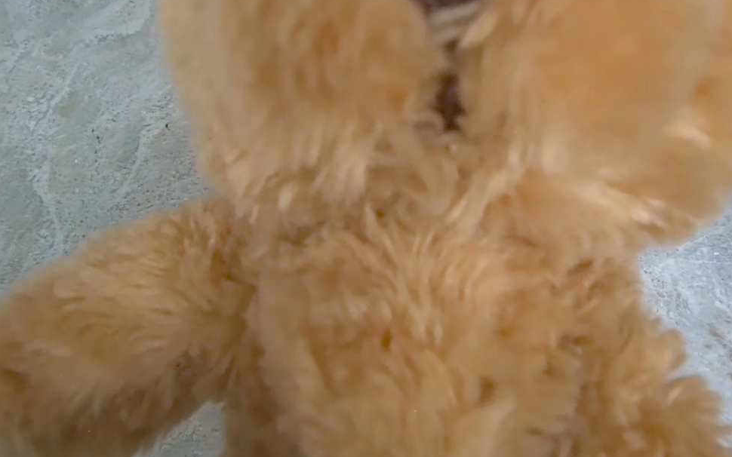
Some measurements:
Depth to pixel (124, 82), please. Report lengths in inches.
It's about 11.0 in away.

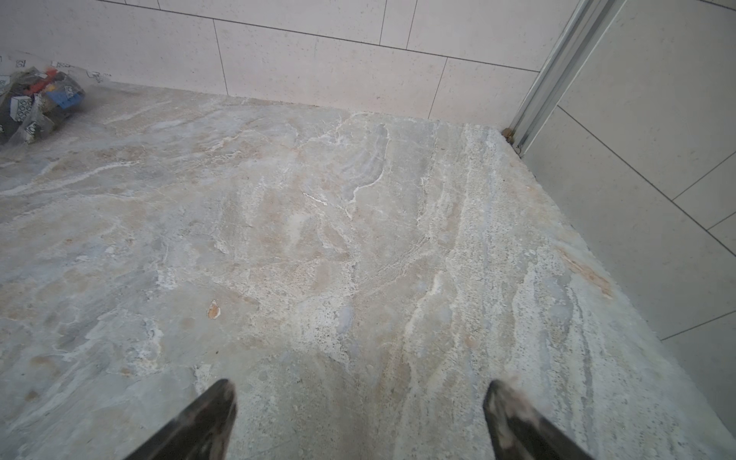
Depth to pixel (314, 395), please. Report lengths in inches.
It's about 5.9 in away.

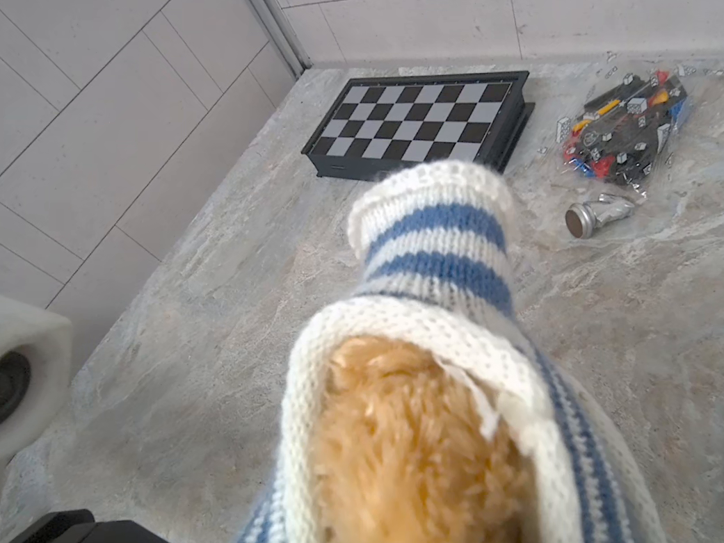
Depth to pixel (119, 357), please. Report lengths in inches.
It's about 24.0 in away.

